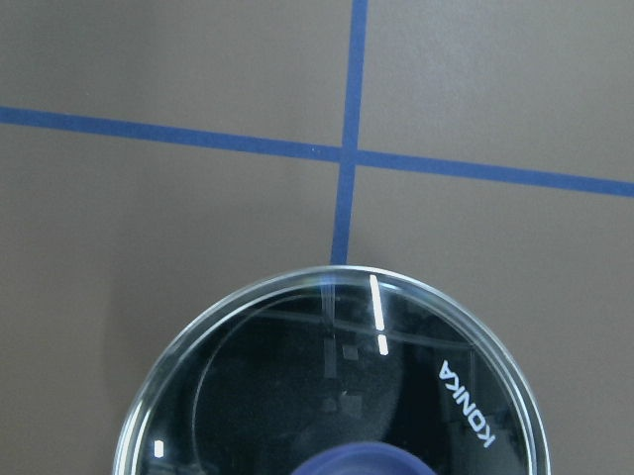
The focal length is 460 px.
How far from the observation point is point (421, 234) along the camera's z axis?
28.7 centimetres

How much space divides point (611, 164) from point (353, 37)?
18.9 centimetres

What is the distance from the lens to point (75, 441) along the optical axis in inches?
10.21

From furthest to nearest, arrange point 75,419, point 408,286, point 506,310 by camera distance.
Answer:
point 506,310
point 75,419
point 408,286

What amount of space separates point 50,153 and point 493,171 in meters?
0.273

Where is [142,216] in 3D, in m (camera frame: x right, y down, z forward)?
(-0.104, -0.014, 0.274)

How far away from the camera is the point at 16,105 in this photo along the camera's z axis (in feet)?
0.900

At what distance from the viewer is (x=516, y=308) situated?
287mm

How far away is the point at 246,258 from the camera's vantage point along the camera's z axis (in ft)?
0.908

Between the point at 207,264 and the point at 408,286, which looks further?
the point at 207,264

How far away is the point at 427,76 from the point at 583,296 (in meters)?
0.172

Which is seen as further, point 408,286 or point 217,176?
point 217,176

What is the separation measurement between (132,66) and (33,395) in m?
0.202

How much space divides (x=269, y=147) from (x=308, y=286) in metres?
0.104

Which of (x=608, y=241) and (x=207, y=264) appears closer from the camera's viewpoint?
(x=207, y=264)

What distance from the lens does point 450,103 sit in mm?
296

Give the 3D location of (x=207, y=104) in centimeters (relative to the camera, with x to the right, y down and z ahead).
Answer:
(-6.7, -8.3, 28.4)

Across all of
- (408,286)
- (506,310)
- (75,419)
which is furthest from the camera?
(506,310)

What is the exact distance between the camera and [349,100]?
11.46 inches

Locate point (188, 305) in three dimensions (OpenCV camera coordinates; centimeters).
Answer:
(-7.6, 3.9, 27.1)

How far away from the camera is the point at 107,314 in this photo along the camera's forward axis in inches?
10.53

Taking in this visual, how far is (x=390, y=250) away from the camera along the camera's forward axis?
11.19 inches

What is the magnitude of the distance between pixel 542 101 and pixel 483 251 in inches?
4.26
